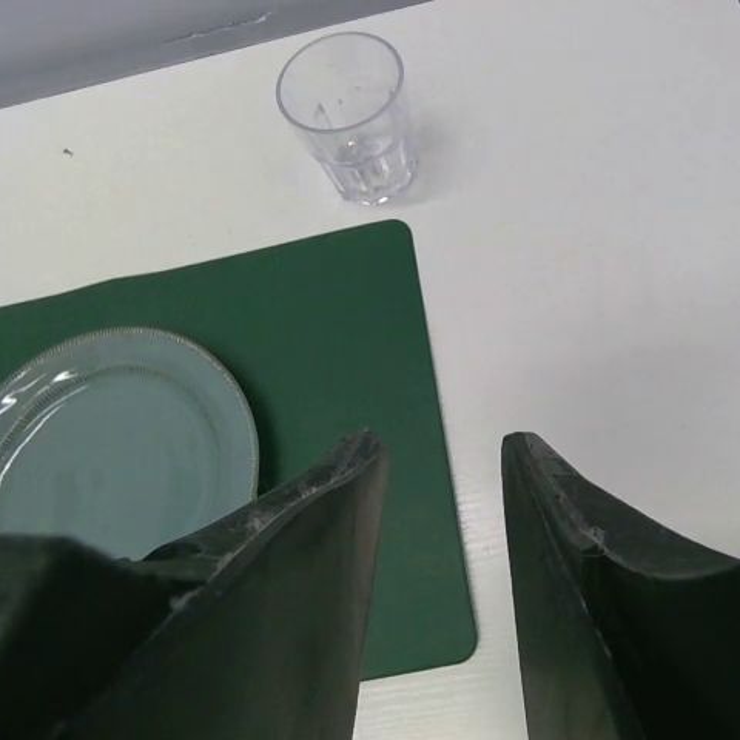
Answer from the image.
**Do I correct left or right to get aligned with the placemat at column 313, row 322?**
Left.

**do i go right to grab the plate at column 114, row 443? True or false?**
False.

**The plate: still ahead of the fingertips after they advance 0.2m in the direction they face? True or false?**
False.

